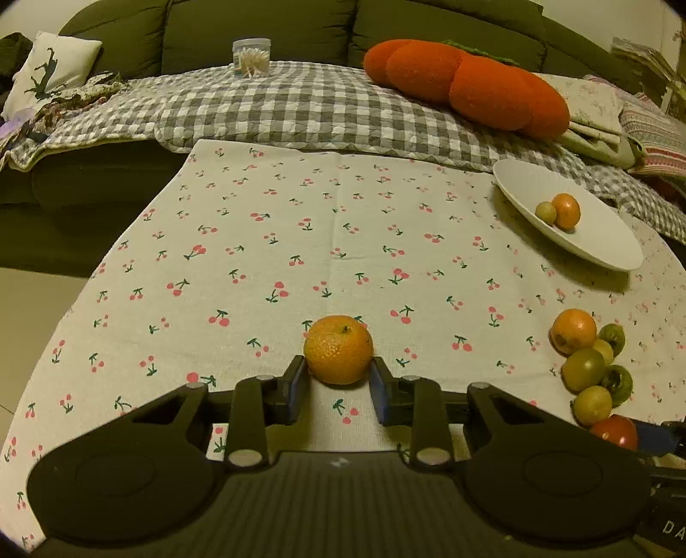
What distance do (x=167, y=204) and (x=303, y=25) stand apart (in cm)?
73.6

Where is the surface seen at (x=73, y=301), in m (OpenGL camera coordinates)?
(-0.606, -0.031, -0.540)

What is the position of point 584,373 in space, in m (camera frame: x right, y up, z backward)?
(0.154, -0.053, -0.152)

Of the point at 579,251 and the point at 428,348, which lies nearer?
the point at 428,348

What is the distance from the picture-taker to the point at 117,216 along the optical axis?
1.430 ft

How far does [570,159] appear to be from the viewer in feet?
1.356

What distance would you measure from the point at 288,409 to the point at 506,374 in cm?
14.1

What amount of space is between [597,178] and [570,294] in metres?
0.368

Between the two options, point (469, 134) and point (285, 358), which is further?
point (469, 134)

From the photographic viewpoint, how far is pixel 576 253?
22.6 centimetres

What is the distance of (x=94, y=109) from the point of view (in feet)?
1.385

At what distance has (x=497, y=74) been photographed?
32.8cm

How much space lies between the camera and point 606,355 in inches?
6.36

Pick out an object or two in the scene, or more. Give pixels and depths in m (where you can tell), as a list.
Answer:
- checked blanket (300, 103): 0.357 m
- plate (609, 232): 0.288 m
- orange mandarin (338, 349): 0.143 m
- floor (26, 301)
- orange pumpkin-shaped cushion (467, 86): 0.330 m
- cherry-print cloth (279, 241): 0.241 m

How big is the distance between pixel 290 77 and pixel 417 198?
0.349 metres

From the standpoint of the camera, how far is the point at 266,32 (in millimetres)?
649

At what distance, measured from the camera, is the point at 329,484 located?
53 millimetres

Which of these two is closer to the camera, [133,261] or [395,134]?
[133,261]
